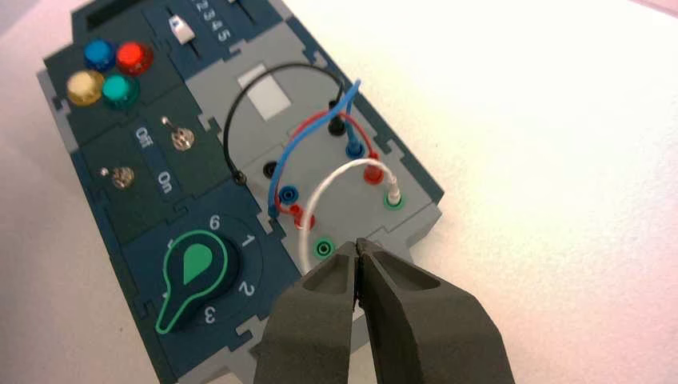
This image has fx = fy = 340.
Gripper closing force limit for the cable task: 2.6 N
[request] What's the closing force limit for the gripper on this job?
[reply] The gripper's closing force is limited to 2.6 N.
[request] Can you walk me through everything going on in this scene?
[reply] A gripper with dark fingers reaches in from the bottom of the view toward a board of interlocking panels resting on a pale surface. The board carries colored buttons, metal toggle switches, sliders and a green dial with numbers around it. Black, blue, red and white cables arc over a gray section with colored sockets.
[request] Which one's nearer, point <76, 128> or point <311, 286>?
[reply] Point <311, 286>
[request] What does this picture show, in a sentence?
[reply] It shows a robot gripper's dark fingers over a puzzle-like control board with switches, buttons, a dial and colorful cables.
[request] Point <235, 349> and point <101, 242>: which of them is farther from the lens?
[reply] Point <101, 242>
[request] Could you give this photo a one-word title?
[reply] Switchboard
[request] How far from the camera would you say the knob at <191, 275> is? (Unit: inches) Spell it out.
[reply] Eight inches
